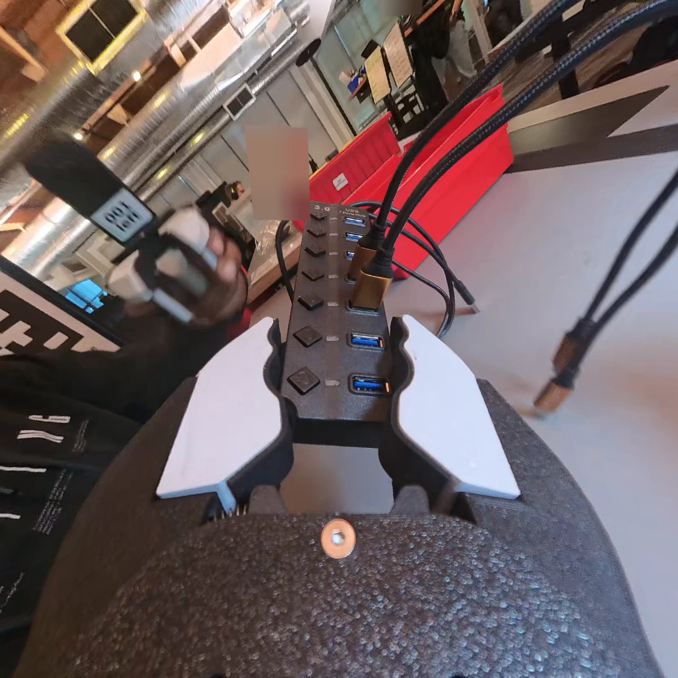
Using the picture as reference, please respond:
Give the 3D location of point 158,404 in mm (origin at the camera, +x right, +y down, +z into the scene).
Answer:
(-266, 96, 419)

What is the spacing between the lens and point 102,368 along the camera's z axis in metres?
0.395

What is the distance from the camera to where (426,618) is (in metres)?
0.041

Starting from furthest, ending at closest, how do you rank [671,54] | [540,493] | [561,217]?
1. [671,54]
2. [561,217]
3. [540,493]

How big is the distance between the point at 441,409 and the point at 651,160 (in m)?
0.371

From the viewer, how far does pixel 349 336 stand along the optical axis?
4.95 inches

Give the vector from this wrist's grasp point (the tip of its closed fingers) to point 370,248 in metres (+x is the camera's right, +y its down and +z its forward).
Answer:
(0.015, -0.034, -0.013)

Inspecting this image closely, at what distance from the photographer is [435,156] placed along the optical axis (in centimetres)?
36.2

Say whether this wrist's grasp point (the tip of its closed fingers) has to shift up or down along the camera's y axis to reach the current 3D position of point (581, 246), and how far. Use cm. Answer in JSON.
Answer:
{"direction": "up", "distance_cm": 7.1}

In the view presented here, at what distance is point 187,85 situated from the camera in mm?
4350

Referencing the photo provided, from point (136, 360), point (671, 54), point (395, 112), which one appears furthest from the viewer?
point (395, 112)

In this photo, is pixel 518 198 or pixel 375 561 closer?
pixel 375 561

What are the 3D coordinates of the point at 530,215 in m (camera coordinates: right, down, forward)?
(0.217, -0.139, 0.322)

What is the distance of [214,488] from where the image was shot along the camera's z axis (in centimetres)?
6.1

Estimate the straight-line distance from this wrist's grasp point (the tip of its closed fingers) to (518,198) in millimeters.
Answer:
360

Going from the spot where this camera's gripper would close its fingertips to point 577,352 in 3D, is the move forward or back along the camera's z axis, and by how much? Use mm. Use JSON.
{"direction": "forward", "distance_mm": 30}

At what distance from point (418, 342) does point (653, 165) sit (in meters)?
0.337

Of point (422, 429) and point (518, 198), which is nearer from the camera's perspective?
point (422, 429)

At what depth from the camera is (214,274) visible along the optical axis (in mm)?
233

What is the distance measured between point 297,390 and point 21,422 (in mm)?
347

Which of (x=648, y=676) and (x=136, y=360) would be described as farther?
(x=136, y=360)

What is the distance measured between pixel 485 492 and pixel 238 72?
261.37 inches

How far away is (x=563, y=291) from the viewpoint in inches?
8.89

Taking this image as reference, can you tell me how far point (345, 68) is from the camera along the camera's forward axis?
16.014 feet

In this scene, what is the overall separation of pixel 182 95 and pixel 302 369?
20.428 feet

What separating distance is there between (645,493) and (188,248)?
0.893 feet

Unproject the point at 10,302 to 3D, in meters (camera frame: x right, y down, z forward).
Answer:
(-0.651, -0.073, 0.563)
